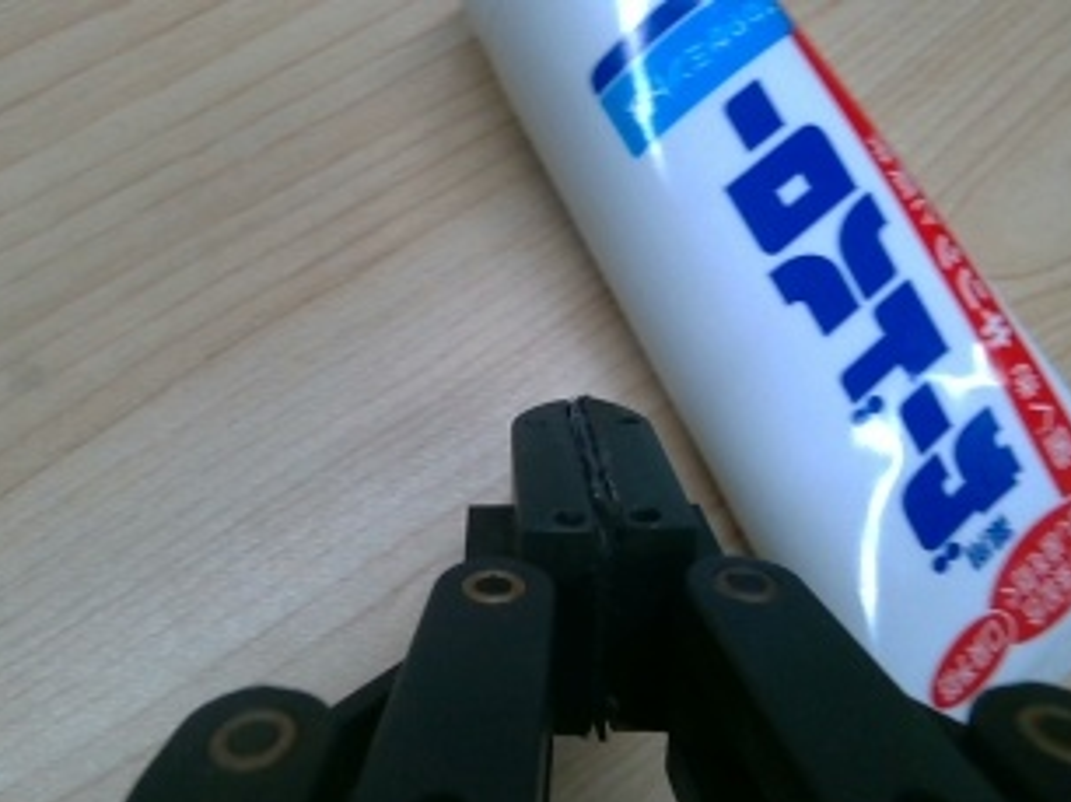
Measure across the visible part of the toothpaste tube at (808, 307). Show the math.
Physical span ≈ 4.4 cm
Edge pixels: (676, 406), (932, 215)
Span in pixels = √((932 − 676)² + (406 − 215)²) = 319 px
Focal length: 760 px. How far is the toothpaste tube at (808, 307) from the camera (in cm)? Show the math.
Depth = focal length × physical span / span in pixels = 760 × 4.4 / 319 = 10.5 cm
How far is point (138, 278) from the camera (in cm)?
12.9
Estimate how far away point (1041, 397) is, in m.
0.105
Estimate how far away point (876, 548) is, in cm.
10.4
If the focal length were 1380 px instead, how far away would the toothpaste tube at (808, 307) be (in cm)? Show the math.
Depth = focal length × physical span / span in pixels = 1380 × 4.4 / 319 = 19.0 cm
